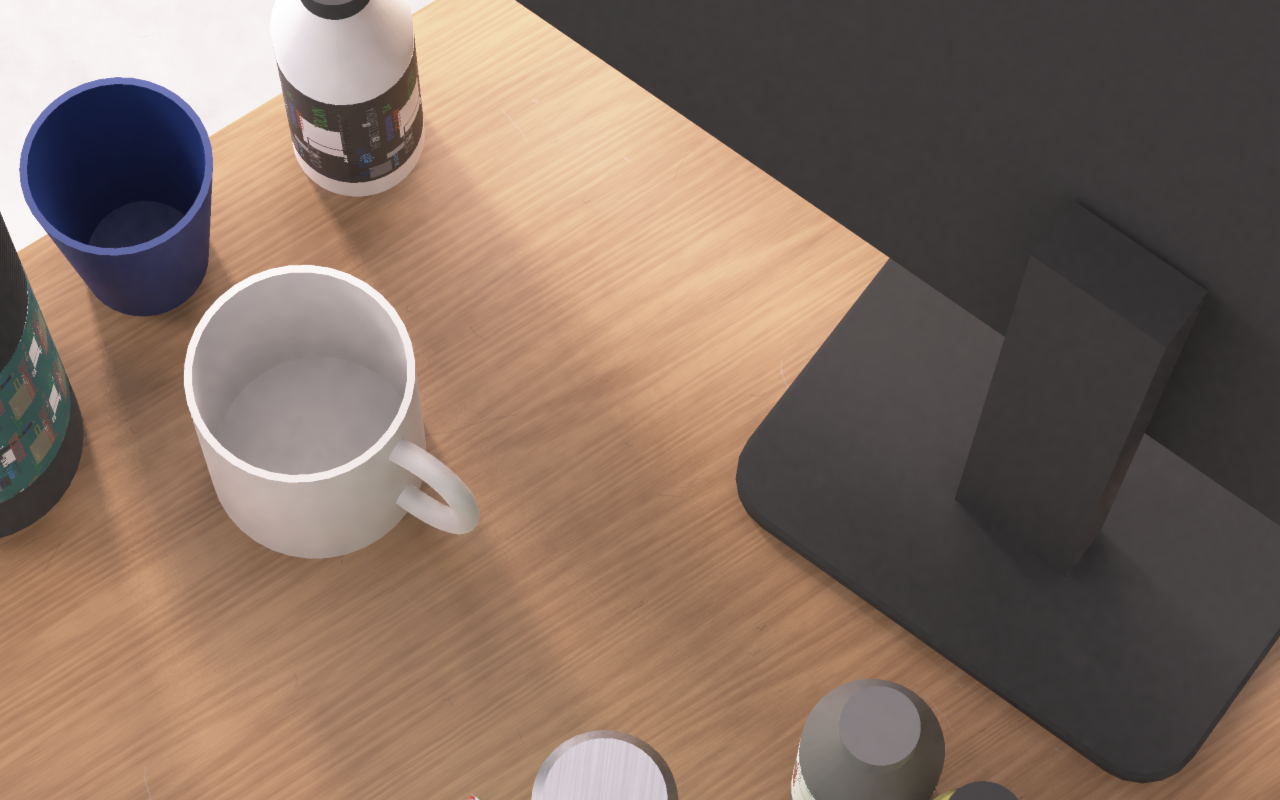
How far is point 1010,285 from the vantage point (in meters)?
1.324

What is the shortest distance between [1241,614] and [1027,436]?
156 mm

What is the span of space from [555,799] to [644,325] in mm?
270

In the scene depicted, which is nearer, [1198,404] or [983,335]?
[1198,404]

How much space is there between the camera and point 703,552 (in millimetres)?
1473

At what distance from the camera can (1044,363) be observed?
1.288 meters

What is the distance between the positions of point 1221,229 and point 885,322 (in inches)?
13.27

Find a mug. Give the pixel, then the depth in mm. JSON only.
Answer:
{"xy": [312, 410], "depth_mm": 1487}

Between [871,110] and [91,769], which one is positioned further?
[91,769]

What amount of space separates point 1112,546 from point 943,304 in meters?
0.123

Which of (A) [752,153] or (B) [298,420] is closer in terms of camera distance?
(A) [752,153]

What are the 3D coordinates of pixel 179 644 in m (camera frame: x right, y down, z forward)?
(-0.185, 0.098, 1.458)

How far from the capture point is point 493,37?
1548mm

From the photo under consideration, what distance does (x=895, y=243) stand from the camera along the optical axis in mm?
1363

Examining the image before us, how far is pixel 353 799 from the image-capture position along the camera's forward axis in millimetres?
1438

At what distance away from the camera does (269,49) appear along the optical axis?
2385 millimetres

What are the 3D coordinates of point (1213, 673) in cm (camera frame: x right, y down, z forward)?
(22.9, 10.9, 144.9)

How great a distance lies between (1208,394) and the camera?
1.288 metres
